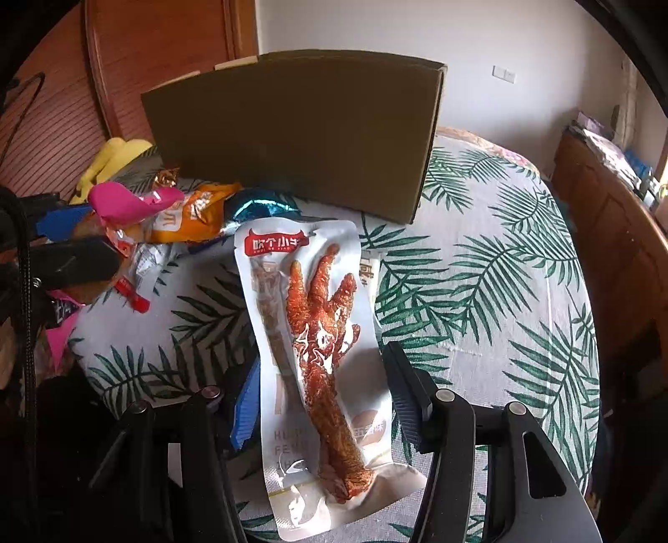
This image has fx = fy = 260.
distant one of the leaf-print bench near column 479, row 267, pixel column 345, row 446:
The leaf-print bench near column 479, row 267
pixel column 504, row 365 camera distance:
12.2 centimeters
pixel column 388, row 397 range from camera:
10.6 centimeters
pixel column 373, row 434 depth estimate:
9.8 centimeters
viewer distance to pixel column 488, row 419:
6.4 centimeters
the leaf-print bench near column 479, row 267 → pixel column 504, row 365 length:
7.7 centimeters
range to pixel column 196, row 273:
17.1 centimeters
